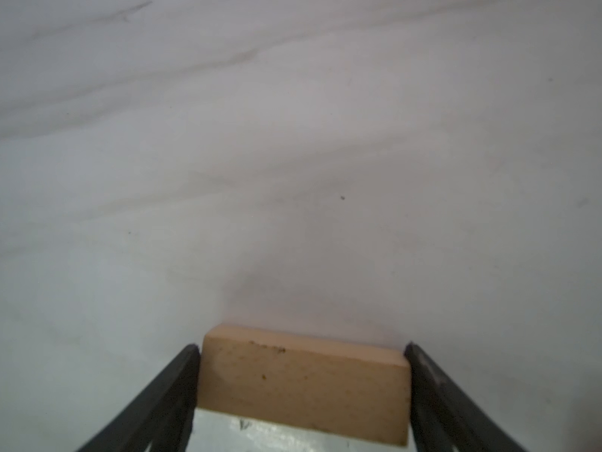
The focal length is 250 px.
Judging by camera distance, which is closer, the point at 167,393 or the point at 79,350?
the point at 167,393

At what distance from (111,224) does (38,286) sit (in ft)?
0.147

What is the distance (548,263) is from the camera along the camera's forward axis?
0.318 feet

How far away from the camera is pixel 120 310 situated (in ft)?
0.370

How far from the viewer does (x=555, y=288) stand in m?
0.097

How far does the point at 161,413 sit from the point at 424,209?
0.107 m

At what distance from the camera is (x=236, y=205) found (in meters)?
0.108

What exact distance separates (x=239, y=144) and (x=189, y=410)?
9.4 cm

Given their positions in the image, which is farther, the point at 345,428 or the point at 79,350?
the point at 79,350

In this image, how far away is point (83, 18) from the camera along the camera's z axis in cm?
11.6

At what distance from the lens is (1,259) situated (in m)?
0.118

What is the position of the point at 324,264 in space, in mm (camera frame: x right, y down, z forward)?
(9, 15, 104)

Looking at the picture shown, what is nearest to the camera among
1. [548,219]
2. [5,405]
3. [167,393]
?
[167,393]

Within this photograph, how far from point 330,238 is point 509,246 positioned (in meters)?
0.069

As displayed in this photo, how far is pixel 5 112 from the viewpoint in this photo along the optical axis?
119 mm

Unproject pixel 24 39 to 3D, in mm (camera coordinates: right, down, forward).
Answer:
(-135, -85, 118)

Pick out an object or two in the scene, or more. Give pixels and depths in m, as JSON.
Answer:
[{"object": "plain wood block", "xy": [302, 388], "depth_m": 0.089}]

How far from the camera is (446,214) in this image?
0.328 ft
